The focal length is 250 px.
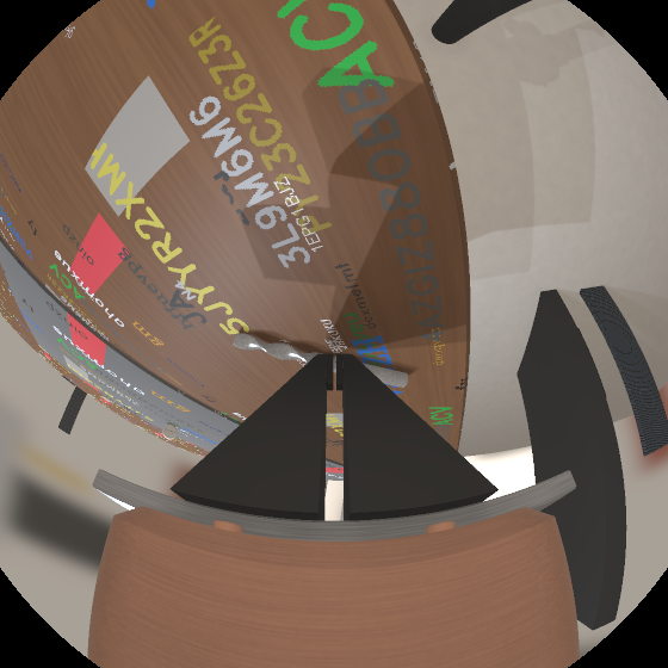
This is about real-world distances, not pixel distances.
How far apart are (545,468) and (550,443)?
0.177 metres

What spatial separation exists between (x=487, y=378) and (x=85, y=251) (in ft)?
6.819

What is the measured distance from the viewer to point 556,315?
0.876 metres

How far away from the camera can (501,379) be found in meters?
1.658

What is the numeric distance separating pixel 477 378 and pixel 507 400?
2.072ft

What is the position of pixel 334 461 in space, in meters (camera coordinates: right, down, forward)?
(0.001, 0.156, 0.285)

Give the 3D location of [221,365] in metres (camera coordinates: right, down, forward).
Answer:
(-0.060, 0.017, 0.125)

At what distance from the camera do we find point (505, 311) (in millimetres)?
1149

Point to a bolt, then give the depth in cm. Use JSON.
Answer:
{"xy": [169, 431], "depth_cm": 30.0}

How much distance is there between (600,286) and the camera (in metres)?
0.831

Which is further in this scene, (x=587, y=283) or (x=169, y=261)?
(x=587, y=283)

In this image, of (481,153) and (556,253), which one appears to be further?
(556,253)

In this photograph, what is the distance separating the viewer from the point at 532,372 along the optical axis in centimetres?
123.3

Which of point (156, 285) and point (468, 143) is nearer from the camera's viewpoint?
point (156, 285)

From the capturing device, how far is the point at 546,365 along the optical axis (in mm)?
1011

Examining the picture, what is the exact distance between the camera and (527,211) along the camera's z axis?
72.2cm

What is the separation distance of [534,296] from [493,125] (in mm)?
879

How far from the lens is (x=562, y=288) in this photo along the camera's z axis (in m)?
0.936
